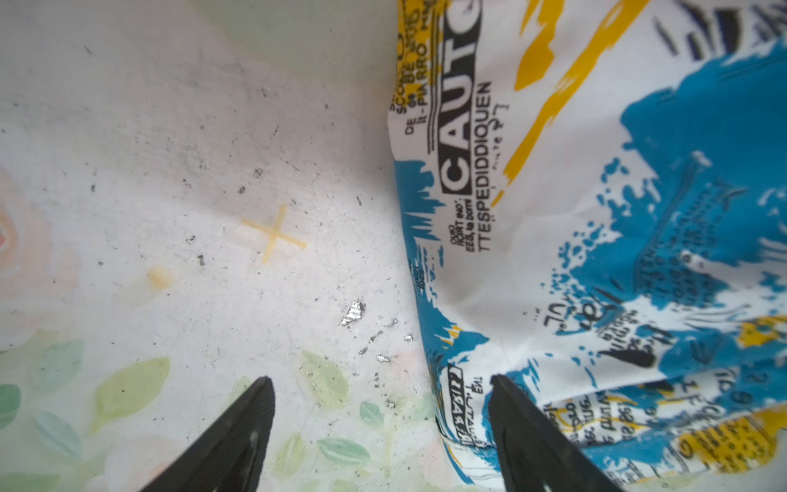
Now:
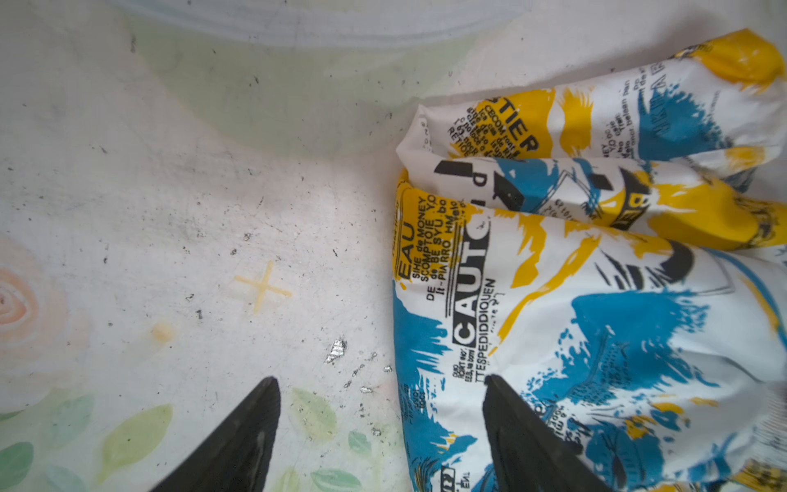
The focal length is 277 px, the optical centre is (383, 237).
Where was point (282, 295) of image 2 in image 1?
[295, 246]
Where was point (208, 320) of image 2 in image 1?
[211, 268]
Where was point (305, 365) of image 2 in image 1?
[317, 327]
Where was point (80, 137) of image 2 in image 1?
[60, 32]
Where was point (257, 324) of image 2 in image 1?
[265, 277]
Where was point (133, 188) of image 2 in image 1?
[124, 102]
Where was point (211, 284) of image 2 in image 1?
[215, 226]
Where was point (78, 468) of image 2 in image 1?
[70, 415]
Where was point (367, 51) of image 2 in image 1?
out of view
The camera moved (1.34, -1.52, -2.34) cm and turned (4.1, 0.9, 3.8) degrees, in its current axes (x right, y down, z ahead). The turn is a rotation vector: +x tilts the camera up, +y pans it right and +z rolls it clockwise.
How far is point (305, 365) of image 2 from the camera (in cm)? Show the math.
Same point in image 1: (317, 327)
Lens distortion: small
With the camera's turn undone = (317, 327) rotated by (-4.1, -0.9, -3.8) degrees = (318, 354)
Shift in x = 318 − 305 = 13 px
Pixels from centre = 318 − 383 = -65 px
Depth = (focal length × move right − pixels from centre × move ahead) ÷ shift = (277 × 1.34 − (-65) × (-2.34)) ÷ 13 = (371.18 − 152.1) ÷ 13 = 219.08 ÷ 13 = 16.9 cm
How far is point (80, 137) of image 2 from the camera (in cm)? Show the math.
Same point in image 1: (60, 32)
Lens distortion: small, but non-square pixels can throw off triangulation
Depth ≈ 14.2 cm
